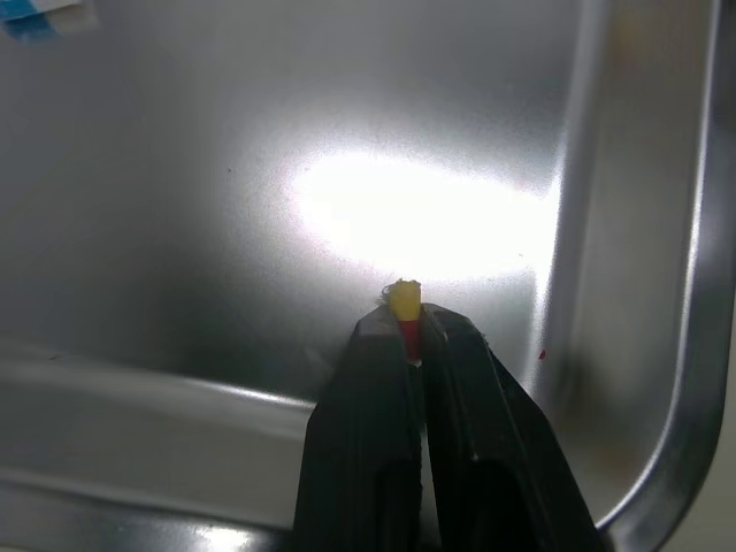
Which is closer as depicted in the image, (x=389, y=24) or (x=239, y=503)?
(x=239, y=503)

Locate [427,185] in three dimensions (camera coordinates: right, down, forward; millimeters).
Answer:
(13, -23, 113)

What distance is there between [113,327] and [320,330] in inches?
1.89

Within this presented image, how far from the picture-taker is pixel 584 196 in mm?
111

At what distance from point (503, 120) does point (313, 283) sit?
0.064 meters

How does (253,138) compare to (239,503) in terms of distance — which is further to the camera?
(253,138)

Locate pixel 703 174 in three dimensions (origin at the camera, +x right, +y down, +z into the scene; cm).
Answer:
(7.1, -2.3, 9.7)

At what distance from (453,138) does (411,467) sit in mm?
83

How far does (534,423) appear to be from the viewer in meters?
0.066

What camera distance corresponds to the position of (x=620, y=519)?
8.4 cm

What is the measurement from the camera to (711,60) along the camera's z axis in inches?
3.92

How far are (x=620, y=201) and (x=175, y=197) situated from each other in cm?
10.6

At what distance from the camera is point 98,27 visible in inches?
4.47

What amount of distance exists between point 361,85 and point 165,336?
0.257ft

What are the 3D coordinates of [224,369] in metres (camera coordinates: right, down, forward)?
(-0.035, 0.021, 0.105)

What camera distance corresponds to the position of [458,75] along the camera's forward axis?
0.386 ft

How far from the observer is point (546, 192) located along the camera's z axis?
0.112 m

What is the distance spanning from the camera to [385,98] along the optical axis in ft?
0.380

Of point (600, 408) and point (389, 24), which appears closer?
point (600, 408)

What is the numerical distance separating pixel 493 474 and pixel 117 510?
0.065m

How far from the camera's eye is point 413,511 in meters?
0.061
